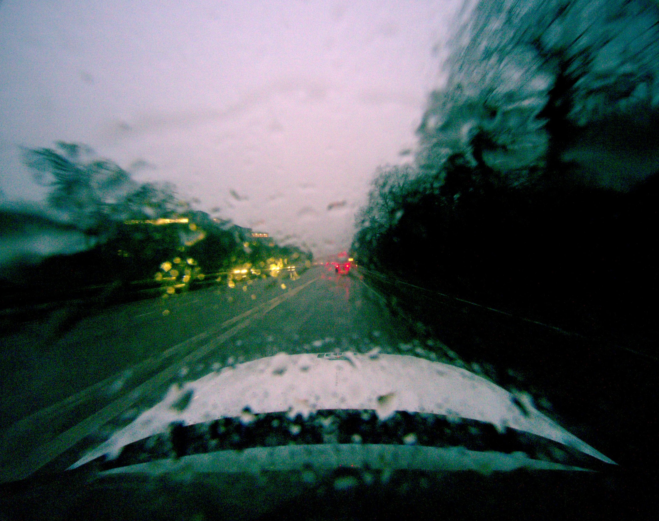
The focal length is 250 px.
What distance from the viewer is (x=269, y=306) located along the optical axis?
8.61 metres

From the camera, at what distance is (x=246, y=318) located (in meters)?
6.85

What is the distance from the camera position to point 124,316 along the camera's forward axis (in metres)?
7.92

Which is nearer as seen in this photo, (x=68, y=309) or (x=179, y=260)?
(x=68, y=309)

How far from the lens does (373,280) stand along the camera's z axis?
59.6 feet

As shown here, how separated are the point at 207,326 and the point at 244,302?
3.91 meters

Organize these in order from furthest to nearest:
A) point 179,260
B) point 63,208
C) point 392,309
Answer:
point 179,260, point 63,208, point 392,309

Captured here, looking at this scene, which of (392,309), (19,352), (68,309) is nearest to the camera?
(19,352)

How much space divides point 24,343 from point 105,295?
749 cm

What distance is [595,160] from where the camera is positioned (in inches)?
131

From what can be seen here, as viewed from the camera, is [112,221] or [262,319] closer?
[262,319]

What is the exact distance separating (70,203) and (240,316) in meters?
37.2

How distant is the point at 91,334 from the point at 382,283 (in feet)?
45.8

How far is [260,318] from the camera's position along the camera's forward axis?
21.9 ft

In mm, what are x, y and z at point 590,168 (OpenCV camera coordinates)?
(3504, -1222, 3366)

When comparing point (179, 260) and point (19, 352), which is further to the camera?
point (179, 260)

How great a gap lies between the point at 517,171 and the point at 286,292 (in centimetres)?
1038

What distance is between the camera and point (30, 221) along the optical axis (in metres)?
31.0

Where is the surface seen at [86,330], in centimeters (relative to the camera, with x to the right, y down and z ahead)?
(-632, 178, 628)

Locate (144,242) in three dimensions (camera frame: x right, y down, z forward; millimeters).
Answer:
(-28329, -2434, 36756)

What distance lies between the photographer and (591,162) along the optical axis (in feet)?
10.9

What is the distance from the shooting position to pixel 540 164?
3554 millimetres

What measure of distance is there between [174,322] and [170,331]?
0.82 metres
